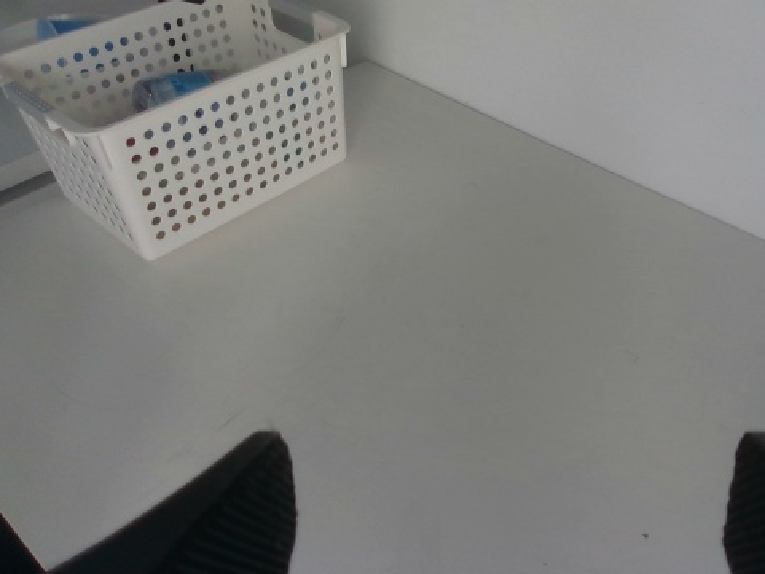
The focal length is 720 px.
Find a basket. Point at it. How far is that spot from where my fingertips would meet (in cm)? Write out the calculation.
Where the fingertips would meet: at (518, 478), depth ≈ 11.9 cm
Basket: at (192, 136), depth ≈ 60.6 cm
Ahead = object depth - fingertip depth = 60.6 - 11.9 = 48.7 cm
Right of the fingertips ≈ -24.6 cm
Down from the fingertips ≈ -15.7 cm
Straight-line distance = sqrt(ahead^2 + right^2 + down^2) = sqrt(48.7^2 + (-24.6)^2 + (-15.7)^2) = 56.8 cm
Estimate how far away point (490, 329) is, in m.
0.604
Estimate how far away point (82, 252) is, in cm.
66.5
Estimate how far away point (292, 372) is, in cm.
56.5
